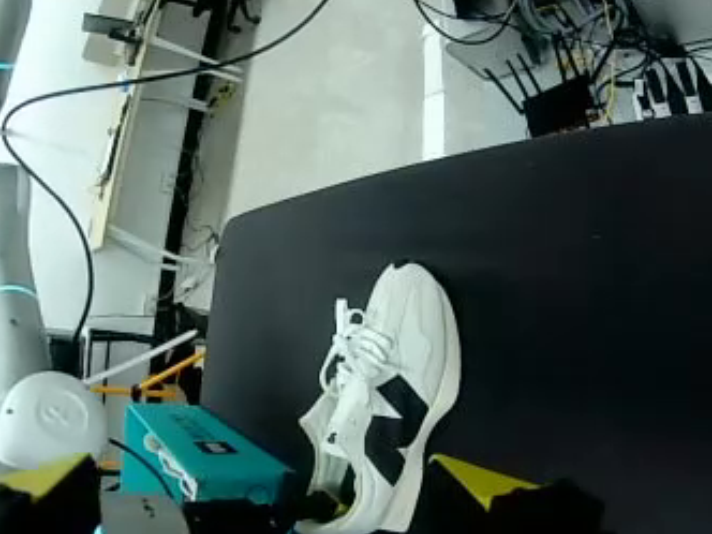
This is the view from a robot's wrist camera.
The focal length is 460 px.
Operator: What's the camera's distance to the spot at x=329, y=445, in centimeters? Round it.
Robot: Looks like 40 centimeters.
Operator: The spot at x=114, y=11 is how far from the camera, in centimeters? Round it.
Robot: Somewhere near 296 centimeters.
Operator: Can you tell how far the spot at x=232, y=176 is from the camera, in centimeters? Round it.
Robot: About 283 centimeters from the camera.
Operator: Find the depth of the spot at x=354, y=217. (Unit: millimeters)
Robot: 596 millimeters.
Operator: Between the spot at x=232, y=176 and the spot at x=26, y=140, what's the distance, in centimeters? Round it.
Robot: The distance is about 159 centimeters.
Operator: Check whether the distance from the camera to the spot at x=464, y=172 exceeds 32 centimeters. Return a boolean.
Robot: True
